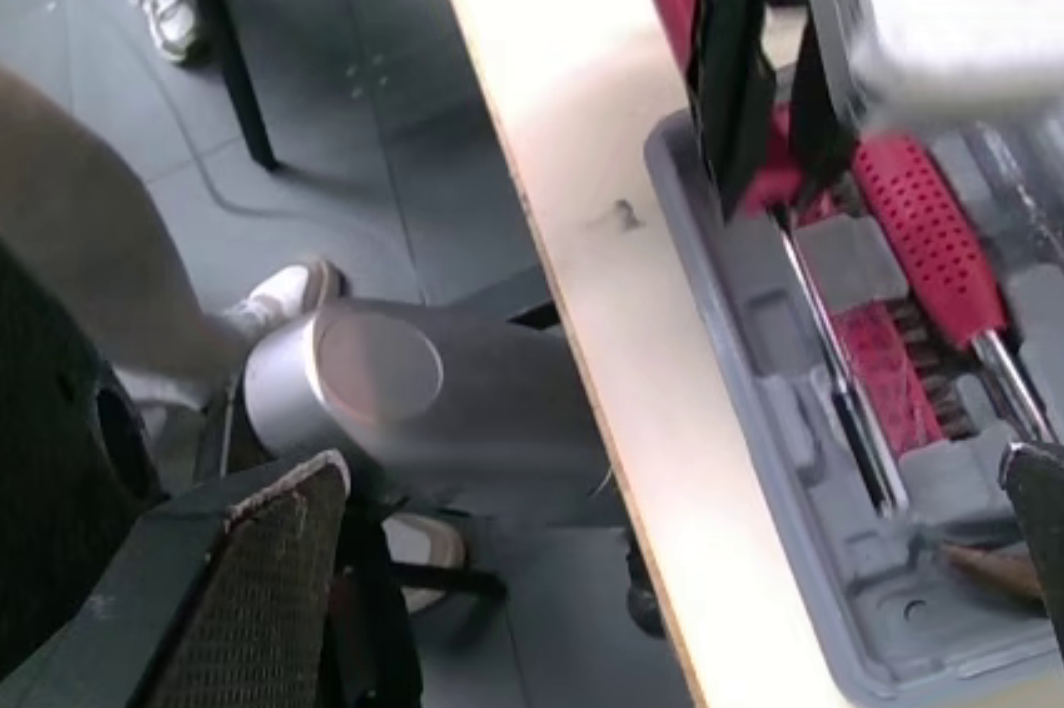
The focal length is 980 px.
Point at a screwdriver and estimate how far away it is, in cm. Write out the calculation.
Position in the image: (940, 251)
Opposite edges: (925, 309), (990, 275)
Size in pixels = sqrt((990 - 925)**2 + (309 - 275)**2) = 73 px
Physical size ~ 2.0 cm
Depth = focal length * physical size / size in pixels = 980 * 2.0 / 73 = 26.8 cm
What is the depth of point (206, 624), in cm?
7.0
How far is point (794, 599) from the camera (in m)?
0.277
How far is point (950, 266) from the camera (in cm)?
27.9
